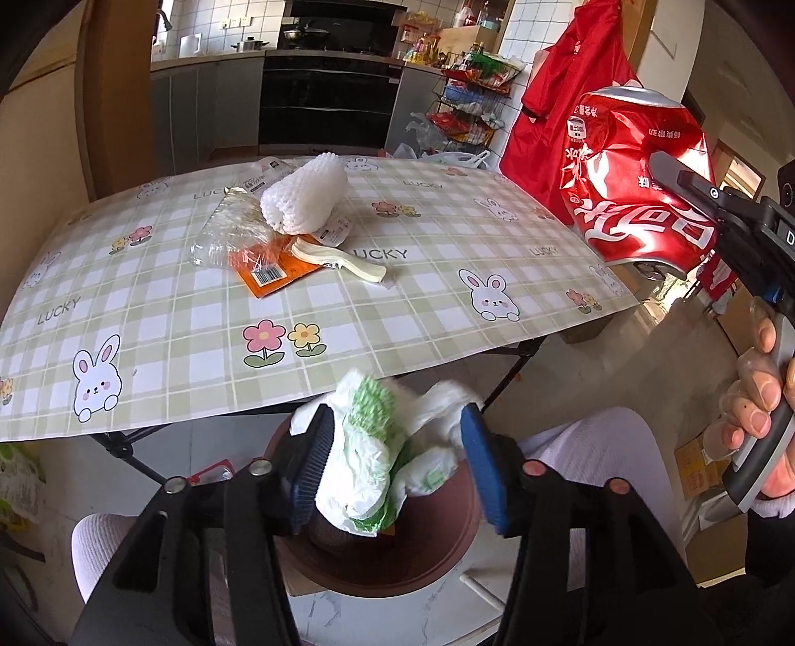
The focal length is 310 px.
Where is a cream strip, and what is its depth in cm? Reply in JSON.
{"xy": [348, 261], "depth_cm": 34.5}
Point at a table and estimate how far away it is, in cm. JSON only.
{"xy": [149, 338], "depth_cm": 24.0}
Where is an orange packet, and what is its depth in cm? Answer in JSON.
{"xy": [274, 271], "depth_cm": 32.8}
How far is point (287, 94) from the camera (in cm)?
147.7
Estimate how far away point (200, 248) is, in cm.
28.9
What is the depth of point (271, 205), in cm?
28.9
